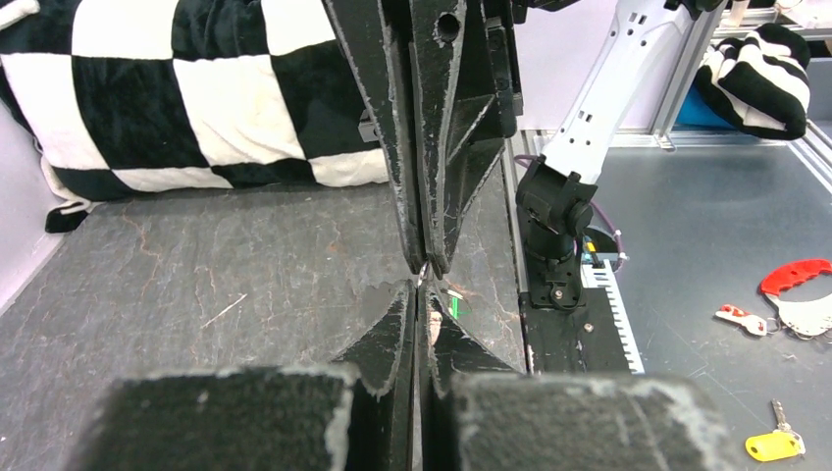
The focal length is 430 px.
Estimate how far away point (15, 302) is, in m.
0.587
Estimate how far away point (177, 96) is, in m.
0.572
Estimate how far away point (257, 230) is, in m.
0.664
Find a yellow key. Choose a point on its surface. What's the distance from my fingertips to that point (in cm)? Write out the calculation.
Where the fingertips would meet: at (417, 289), depth ≈ 14.9 cm
Yellow key: at (769, 446), depth ≈ 41.3 cm
Ahead = object depth - fingertip depth = 41.3 - 14.9 = 26.4 cm
Right of the fingertips ≈ 34.3 cm
Down from the fingertips ≈ 18.8 cm
Total distance = √(ahead² + right² + down²) = √(26.4² + 34.3² + 18.8²) = 47.2 cm
